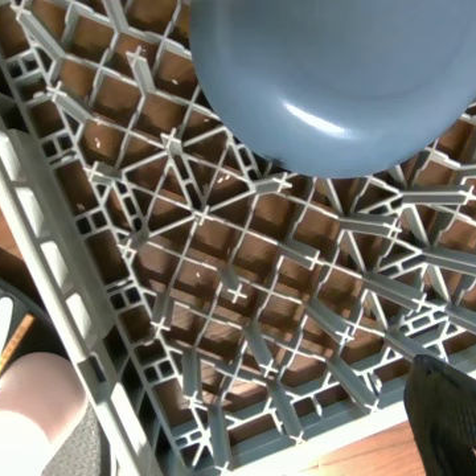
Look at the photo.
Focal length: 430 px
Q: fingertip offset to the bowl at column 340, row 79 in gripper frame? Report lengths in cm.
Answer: 8.6 cm right, 5.1 cm up, 18.8 cm forward
